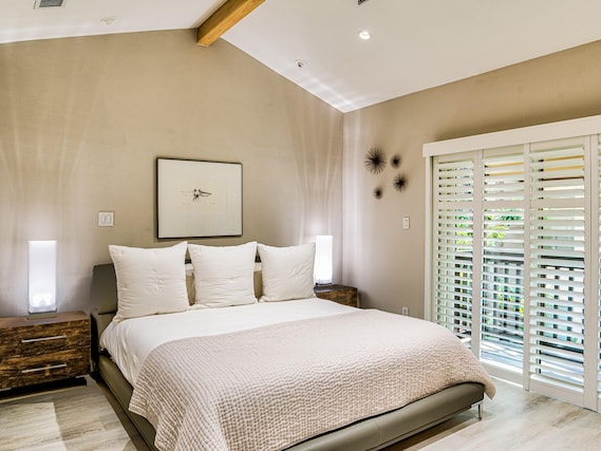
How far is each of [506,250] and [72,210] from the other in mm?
3529

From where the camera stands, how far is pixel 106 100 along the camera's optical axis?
386cm

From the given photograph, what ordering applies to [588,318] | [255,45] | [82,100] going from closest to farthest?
[588,318] < [82,100] < [255,45]

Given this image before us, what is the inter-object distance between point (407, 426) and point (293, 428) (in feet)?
2.57

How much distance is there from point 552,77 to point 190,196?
3.19 meters

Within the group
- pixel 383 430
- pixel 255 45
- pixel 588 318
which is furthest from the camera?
pixel 255 45

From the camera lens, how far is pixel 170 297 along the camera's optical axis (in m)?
3.47

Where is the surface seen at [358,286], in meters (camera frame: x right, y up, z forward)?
(0.67, -0.70, 5.18)

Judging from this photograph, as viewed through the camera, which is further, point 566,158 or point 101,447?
point 566,158

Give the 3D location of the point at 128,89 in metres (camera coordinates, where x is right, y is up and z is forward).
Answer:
(-1.50, 1.18, 3.96)

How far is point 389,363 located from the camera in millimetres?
2503

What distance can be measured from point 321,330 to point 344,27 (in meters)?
2.46

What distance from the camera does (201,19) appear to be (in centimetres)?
405

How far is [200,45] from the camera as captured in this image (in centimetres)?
432

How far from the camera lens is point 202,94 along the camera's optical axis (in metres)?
4.36

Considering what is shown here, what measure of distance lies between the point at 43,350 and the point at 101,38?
2.53 metres

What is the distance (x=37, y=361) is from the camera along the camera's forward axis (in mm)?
3214

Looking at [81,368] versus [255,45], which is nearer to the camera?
[81,368]

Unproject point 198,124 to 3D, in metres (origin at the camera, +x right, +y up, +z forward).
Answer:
(-0.98, 0.97, 4.34)

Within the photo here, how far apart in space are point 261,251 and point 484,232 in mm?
1924

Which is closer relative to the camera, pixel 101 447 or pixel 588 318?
pixel 101 447

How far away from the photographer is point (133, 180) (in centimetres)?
400

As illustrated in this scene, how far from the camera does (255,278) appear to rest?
4.07 meters
